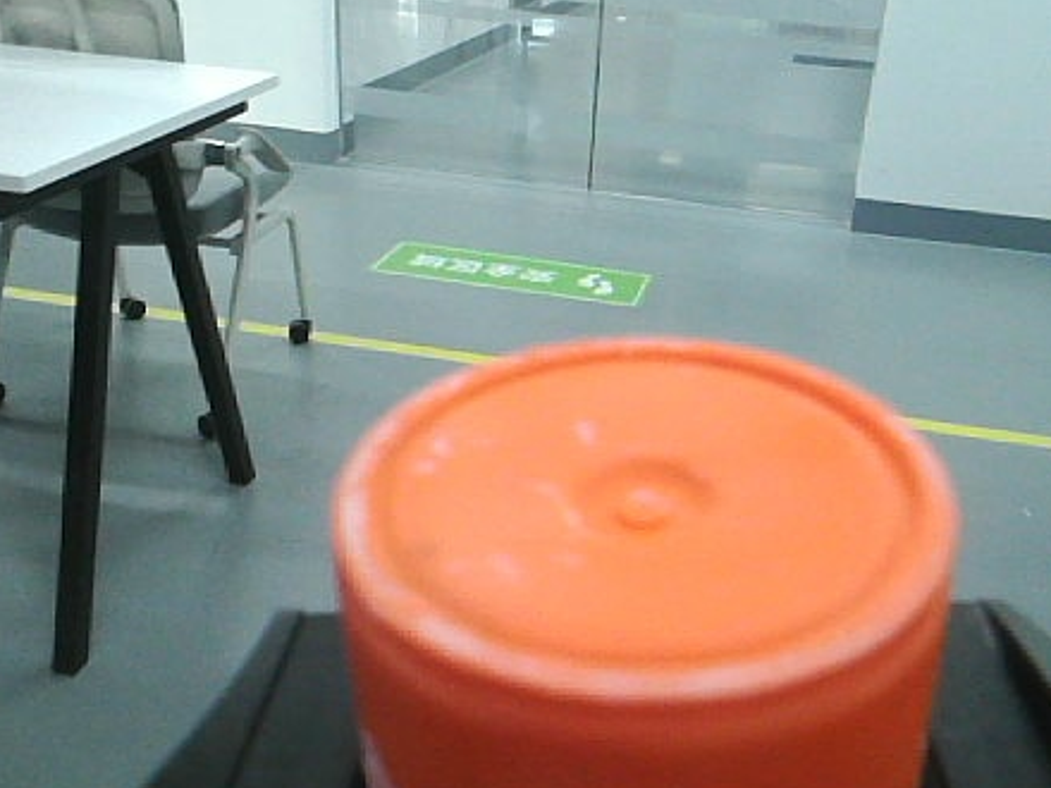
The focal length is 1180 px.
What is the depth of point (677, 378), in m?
0.091
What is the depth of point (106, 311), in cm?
160.8
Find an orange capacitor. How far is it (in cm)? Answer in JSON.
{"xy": [648, 619], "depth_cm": 7.3}
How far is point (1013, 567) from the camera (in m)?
2.067
